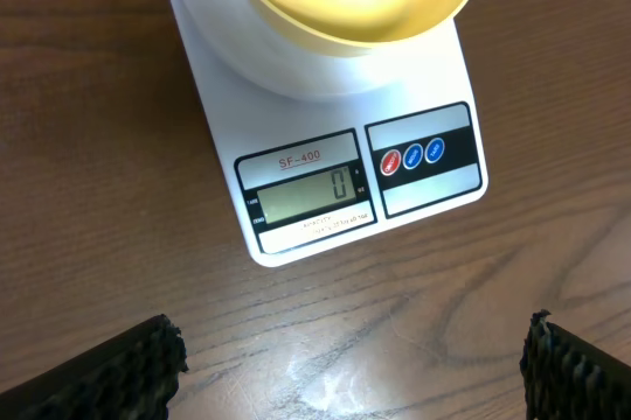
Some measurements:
distance left right from fingers to the scale seen at <219, 81>?
(1) left by 6.8 cm
(2) right by 6.8 cm
1
How close are the fingertips to the bowl seen at <358, 27>, distance-wise?
(1) 24.1 cm
(2) 15.5 cm
2
Guess how far the scale seen at <219, 81> is from the lens.
(1) 19.0 cm
(2) 12.2 cm
(3) 7.9 cm
1
In the robot's wrist image, does the tool tip move up or down to aim at the scale seen at <219, 81>?
(1) up
(2) down
1
